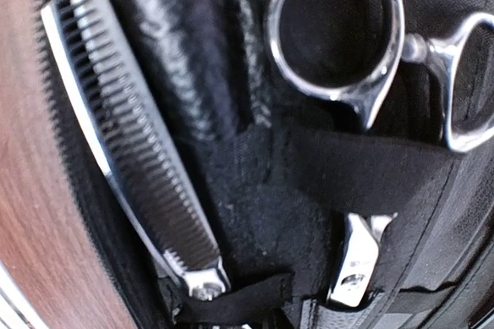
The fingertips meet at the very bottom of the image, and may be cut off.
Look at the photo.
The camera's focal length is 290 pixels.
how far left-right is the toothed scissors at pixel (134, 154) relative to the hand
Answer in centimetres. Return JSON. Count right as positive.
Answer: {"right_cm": -1.7}
